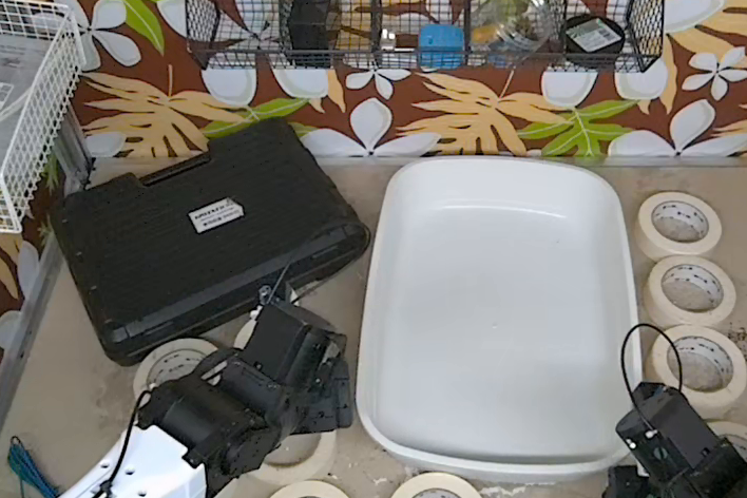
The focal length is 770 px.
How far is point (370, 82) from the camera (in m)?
1.165
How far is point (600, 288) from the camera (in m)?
1.068
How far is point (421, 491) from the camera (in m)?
0.863
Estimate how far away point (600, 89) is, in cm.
117.7
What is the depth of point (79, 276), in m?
1.039
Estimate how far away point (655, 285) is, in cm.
104.7
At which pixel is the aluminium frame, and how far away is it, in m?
(17, 247), 1.102 m
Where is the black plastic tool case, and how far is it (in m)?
(253, 218), 1.068 m
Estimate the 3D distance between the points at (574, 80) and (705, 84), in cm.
19.9
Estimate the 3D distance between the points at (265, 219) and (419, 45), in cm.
31.9
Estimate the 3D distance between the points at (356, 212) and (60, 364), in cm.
43.5
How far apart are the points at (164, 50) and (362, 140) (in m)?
0.330
